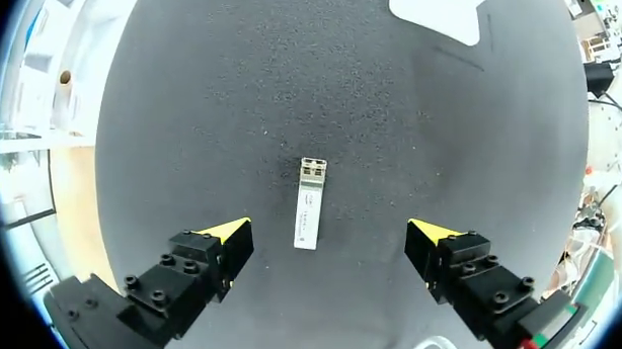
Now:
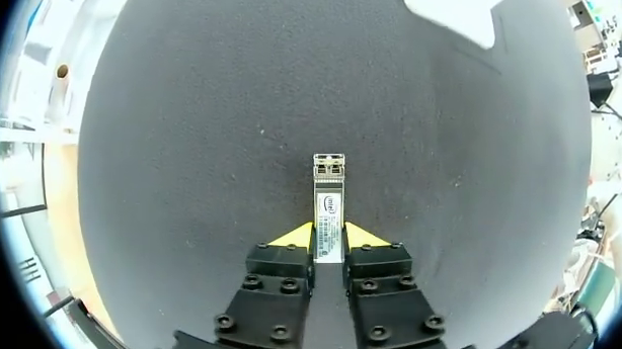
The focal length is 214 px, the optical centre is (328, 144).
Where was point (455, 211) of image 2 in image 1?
[438, 201]
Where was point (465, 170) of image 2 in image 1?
[447, 163]
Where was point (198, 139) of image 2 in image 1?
[207, 141]
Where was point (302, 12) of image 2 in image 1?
[295, 24]
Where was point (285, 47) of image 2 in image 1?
[280, 57]
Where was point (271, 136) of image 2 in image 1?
[273, 135]
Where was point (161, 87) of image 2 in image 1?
[171, 96]
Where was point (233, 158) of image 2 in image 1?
[239, 157]
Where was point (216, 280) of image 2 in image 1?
hidden
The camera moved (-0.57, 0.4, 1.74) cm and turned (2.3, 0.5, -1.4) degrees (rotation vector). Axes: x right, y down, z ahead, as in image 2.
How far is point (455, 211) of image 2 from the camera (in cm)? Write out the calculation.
Match in image 1: (438, 201)
Lens distortion: too large to triangulate
Depth ~ 11.4 cm
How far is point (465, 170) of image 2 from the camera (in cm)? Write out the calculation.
Match in image 1: (447, 163)
Lens distortion: too large to triangulate
Depth ~ 11.5 cm
